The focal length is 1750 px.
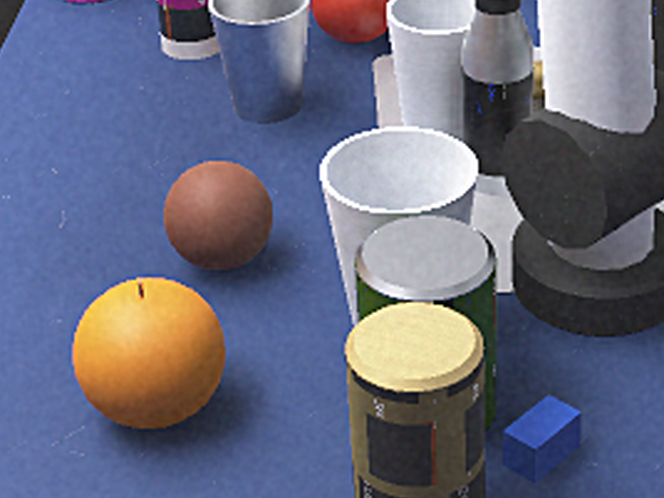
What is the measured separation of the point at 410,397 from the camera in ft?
2.674

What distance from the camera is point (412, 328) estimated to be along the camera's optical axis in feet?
2.769

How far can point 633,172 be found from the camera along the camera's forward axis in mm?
966

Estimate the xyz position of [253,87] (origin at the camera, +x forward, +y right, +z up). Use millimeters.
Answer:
(1218, -55, 113)

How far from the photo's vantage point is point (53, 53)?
133.9 centimetres

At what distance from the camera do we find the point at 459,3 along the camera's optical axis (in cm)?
117.4

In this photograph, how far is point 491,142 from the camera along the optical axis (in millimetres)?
1124

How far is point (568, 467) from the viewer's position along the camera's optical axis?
938 millimetres

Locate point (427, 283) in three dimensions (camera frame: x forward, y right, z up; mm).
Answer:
(892, 49, -17)

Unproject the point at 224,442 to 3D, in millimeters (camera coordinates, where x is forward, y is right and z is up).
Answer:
(968, -59, -106)

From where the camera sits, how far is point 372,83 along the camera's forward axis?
1.277 m

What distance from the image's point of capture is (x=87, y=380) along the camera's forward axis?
3.106 feet
